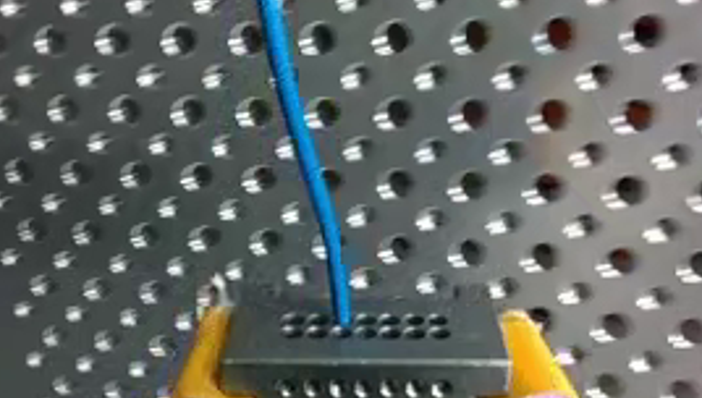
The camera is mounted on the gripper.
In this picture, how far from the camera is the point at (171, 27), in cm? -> 21.8 cm
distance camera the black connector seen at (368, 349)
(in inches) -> 4.5 in
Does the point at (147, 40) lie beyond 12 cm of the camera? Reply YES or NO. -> YES
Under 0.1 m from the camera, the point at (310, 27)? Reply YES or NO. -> NO
